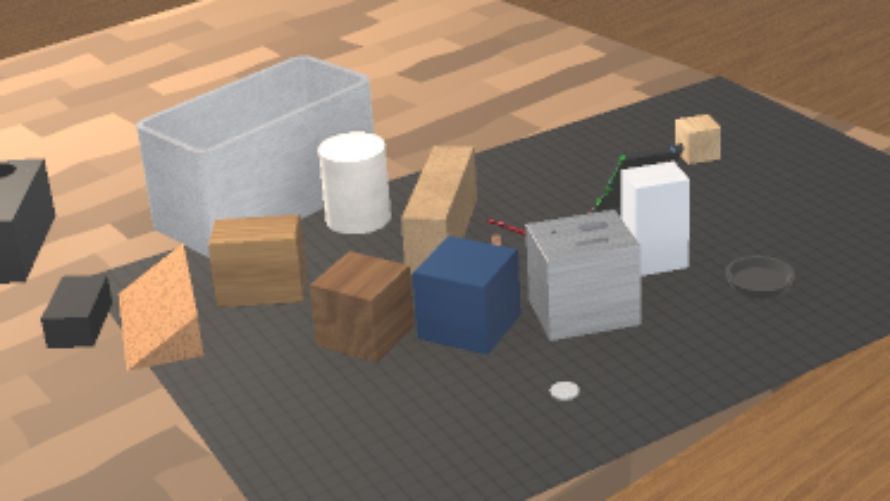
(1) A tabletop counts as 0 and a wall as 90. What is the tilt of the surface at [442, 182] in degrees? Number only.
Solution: 1
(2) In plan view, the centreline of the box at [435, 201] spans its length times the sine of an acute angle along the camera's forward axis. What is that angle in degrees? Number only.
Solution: 79
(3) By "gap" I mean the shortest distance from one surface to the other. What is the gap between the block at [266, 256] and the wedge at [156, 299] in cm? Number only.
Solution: 1.7
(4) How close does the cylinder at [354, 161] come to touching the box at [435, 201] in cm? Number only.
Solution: 3.3
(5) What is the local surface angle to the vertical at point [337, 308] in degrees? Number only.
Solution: 0
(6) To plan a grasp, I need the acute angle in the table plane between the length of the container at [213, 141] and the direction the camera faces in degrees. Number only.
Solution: 46
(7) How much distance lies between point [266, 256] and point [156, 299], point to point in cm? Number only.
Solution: 9.1
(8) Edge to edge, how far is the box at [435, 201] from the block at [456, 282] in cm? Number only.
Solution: 3.6
